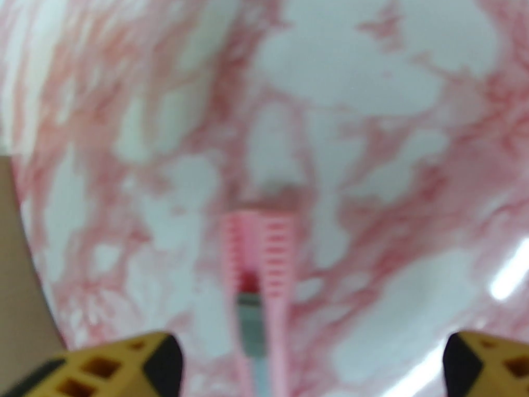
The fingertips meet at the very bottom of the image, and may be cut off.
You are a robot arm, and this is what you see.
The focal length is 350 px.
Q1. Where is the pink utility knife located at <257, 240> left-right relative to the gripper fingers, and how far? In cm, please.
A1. 2.6 cm left

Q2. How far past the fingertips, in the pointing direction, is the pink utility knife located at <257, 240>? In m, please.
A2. Approx. 0.066 m

